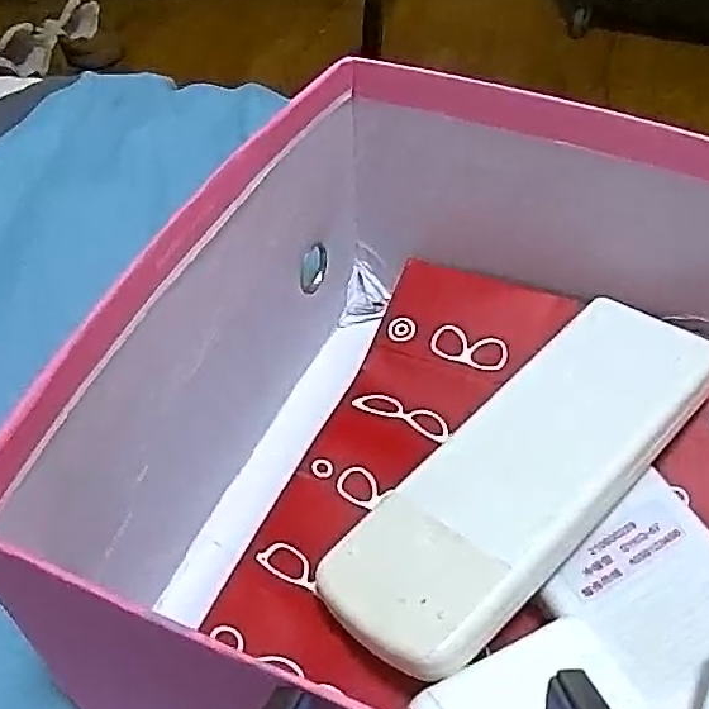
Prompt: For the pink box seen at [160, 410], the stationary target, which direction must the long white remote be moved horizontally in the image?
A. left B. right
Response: A.

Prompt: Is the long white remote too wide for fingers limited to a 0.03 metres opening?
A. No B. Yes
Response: B.

